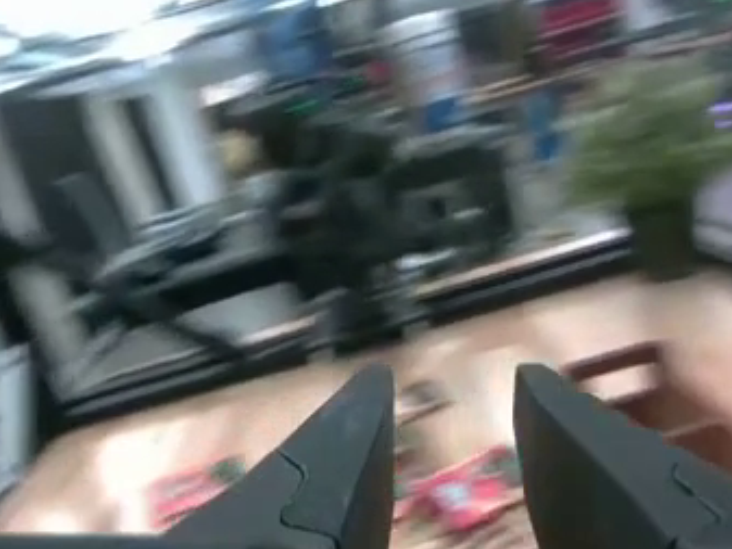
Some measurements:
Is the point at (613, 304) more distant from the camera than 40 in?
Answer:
No
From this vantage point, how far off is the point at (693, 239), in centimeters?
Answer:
Its depth is about 68.7 cm.
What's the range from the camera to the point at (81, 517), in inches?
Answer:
22.5 in.
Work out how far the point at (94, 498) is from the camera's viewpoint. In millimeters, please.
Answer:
600 mm, roughly.
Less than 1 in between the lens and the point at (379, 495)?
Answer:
No
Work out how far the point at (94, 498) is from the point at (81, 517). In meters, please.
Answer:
Best guess: 0.029 m.
